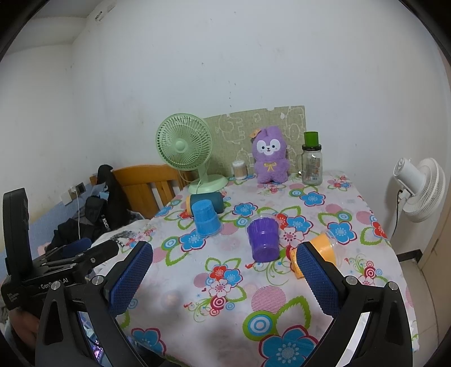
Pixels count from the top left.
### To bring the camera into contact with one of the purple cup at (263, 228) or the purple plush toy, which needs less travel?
The purple cup.

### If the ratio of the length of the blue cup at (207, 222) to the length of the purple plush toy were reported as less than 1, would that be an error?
No.

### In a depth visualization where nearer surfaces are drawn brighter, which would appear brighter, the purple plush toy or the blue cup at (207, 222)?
The blue cup.

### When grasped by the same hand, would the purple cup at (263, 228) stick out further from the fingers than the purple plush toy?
No.

